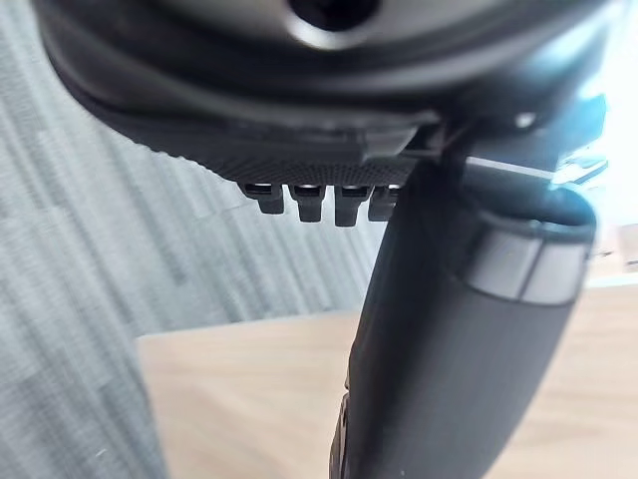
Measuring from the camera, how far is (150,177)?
2.157ft

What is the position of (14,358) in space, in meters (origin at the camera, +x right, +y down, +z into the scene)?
(-0.497, 0.164, 0.451)

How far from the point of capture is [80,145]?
0.568m

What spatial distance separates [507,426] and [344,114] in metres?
0.062

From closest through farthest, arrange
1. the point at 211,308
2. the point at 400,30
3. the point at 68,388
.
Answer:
the point at 400,30 → the point at 68,388 → the point at 211,308

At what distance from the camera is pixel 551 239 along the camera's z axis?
43mm

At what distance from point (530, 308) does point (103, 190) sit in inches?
29.00

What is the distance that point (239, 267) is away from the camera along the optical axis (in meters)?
0.792

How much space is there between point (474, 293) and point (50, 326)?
676mm

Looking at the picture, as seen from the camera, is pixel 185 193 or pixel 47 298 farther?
pixel 185 193

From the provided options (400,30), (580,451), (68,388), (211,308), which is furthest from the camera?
(211,308)

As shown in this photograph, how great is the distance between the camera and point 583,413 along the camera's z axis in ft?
0.411

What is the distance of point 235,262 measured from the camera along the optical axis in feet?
2.579

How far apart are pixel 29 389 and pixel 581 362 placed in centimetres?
69.4

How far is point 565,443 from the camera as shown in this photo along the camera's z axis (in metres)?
0.131

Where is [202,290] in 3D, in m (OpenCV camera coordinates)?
(-0.307, 0.087, 0.706)

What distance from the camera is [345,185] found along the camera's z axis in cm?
8.2

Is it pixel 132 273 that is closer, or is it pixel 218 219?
pixel 132 273

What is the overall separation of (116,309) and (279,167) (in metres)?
0.649

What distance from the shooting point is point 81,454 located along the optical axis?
48.7cm

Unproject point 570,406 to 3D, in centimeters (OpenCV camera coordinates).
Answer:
(10.4, 6.7, 12.8)

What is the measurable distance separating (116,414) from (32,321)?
0.214 meters

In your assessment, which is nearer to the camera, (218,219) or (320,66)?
(320,66)
